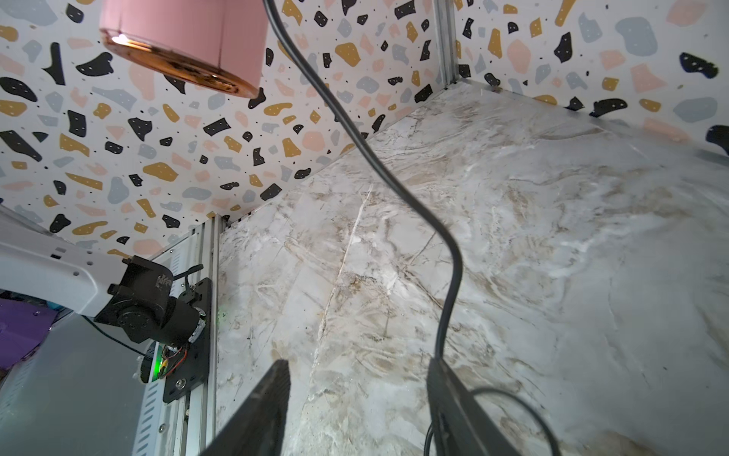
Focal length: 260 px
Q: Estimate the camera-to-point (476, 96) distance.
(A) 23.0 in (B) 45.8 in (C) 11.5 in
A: (A)
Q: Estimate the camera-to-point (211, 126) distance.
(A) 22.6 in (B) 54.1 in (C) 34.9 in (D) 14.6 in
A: (A)
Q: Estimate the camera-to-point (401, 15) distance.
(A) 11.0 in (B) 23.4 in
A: (B)
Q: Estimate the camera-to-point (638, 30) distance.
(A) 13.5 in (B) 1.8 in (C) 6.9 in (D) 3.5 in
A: (A)
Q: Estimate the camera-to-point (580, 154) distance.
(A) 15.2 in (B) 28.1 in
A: (A)
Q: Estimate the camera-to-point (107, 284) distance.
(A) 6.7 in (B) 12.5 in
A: (B)
